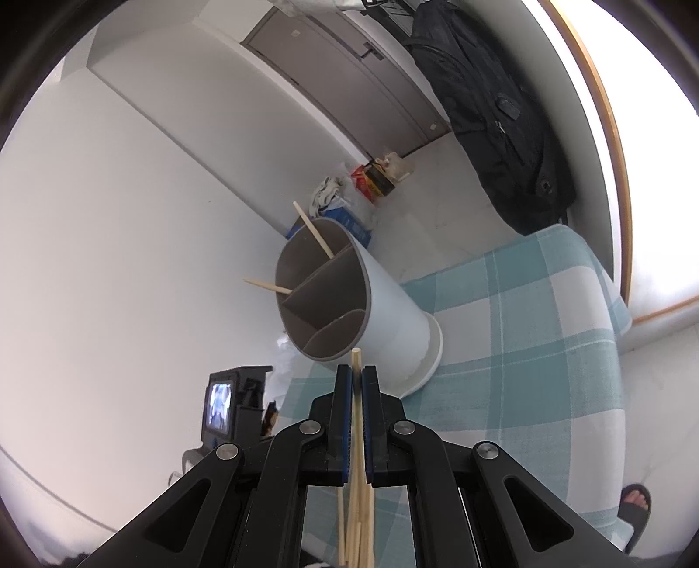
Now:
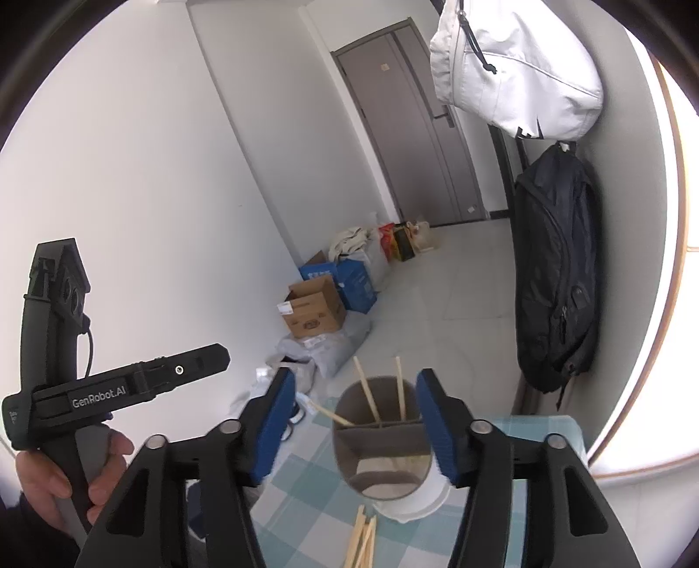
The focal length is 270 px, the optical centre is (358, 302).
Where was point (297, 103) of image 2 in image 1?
[228, 98]
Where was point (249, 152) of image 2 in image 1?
[199, 156]
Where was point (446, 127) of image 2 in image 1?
[376, 61]
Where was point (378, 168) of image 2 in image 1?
[330, 124]
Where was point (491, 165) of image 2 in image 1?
hidden
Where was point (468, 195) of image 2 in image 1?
[425, 114]
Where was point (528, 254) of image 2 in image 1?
[437, 94]
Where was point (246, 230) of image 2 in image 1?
[223, 221]
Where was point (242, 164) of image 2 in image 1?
[197, 168]
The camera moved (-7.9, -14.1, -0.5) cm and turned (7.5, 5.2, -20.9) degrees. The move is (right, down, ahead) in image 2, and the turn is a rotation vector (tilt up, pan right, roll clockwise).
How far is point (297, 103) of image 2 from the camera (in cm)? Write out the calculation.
In image 1: (228, 98)
Lens distortion: too large to triangulate
Depth by eye ≈ 150.1 cm
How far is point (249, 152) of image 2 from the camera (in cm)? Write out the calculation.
In image 1: (199, 156)
Lens distortion: too large to triangulate
Depth by eye ≈ 120.2 cm
